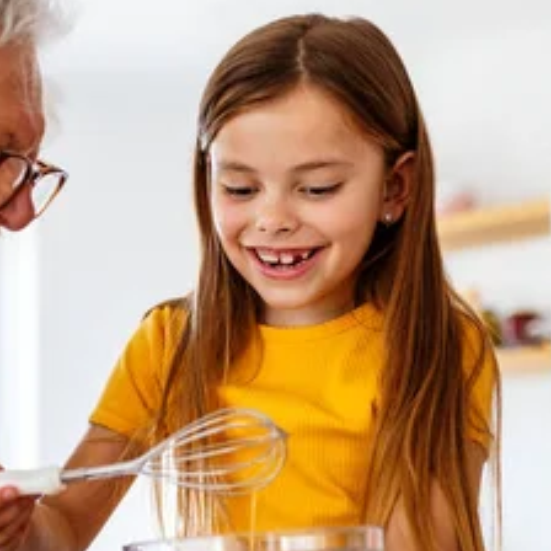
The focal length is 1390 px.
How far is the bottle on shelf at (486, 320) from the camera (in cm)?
393.0
